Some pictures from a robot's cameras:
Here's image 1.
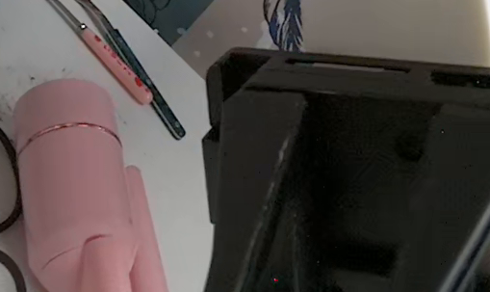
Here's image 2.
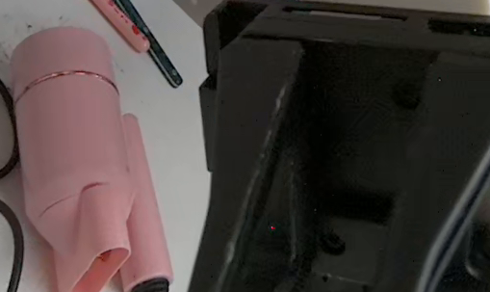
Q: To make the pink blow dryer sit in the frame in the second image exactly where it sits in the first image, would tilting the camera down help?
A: No
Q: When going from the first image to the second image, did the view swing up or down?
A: Down
